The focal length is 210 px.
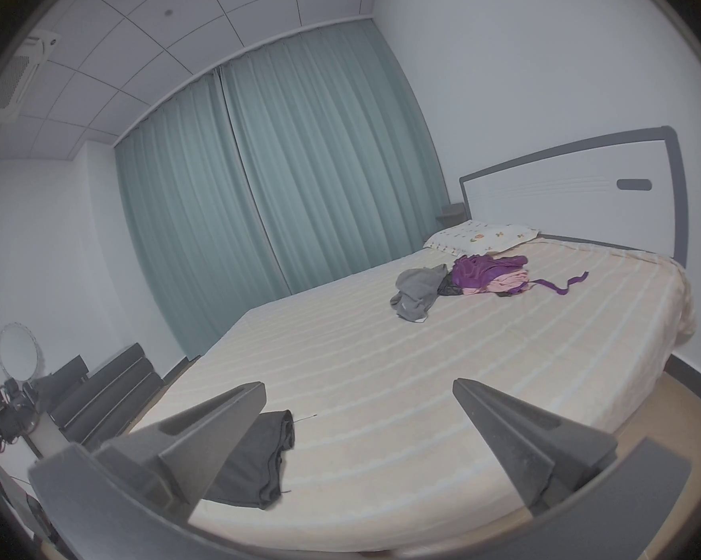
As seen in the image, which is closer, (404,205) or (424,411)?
(424,411)

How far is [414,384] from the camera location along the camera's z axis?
40.9 cm

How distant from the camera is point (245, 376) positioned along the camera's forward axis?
0.647m

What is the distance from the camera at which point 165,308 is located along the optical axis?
1.865 meters

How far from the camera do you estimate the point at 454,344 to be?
47.4 cm

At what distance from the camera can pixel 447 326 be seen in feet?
1.818

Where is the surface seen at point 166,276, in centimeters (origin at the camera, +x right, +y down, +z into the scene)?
(-199.8, -4.5, 178.4)

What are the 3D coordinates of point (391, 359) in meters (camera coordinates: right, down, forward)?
(0.107, 0.208, 0.513)

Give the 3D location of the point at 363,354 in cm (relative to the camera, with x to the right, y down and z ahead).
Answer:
(3.7, 21.6, 57.6)

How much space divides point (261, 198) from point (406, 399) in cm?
185.2

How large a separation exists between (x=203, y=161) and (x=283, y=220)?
1.025 metres

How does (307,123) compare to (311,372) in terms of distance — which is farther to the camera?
(307,123)

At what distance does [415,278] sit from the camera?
2.398 ft

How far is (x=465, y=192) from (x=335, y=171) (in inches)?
42.71

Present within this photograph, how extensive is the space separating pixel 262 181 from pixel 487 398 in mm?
2001

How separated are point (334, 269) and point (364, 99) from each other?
1.596 metres

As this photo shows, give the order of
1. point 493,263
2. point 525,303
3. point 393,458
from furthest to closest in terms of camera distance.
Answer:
point 493,263
point 525,303
point 393,458

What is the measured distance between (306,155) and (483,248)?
5.106ft

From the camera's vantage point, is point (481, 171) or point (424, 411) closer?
point (424, 411)

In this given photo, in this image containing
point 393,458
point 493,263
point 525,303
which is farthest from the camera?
point 493,263

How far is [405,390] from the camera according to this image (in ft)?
1.323

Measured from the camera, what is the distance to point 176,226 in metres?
1.674

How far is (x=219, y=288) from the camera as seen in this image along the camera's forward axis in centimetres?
185.8
